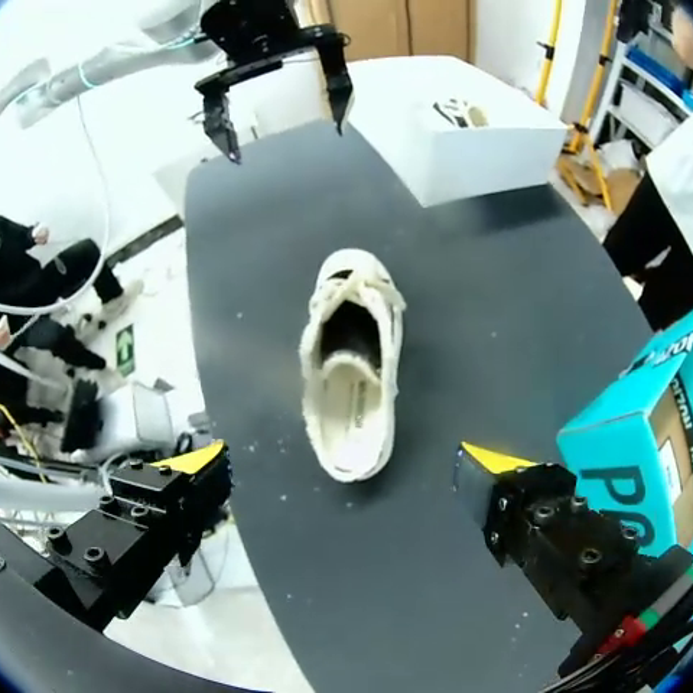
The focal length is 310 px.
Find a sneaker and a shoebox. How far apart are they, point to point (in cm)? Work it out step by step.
Sneaker: at (352, 335), depth ≈ 28.8 cm
Shoebox: at (504, 147), depth ≈ 34.5 cm
Gap across the image ≈ 37.0 cm
Depth gap = 34.5 - 28.8 = 5.7 cm
Total distance = √(gap across the image² + depth gap²) = √(37.0² + 5.7²) = 37.4 cm
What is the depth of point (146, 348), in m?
1.27
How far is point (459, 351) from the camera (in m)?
0.34
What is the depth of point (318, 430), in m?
0.27
